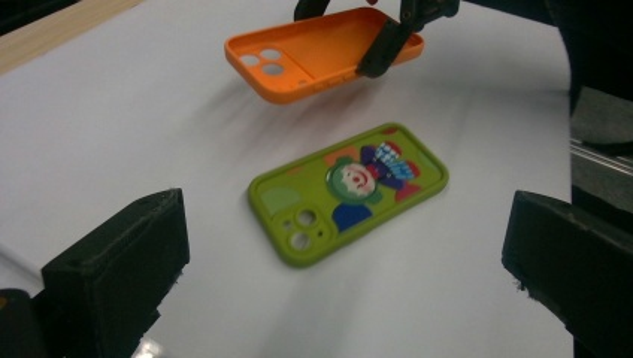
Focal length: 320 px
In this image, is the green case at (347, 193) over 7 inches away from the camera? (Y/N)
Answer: Y
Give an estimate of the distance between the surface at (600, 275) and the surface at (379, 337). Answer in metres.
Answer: 0.149 metres
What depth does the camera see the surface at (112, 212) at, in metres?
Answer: 0.222 metres
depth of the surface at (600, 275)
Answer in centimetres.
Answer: 6.3 centimetres
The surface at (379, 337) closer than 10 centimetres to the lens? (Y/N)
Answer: N
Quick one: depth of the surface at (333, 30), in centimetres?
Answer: 27.3 centimetres
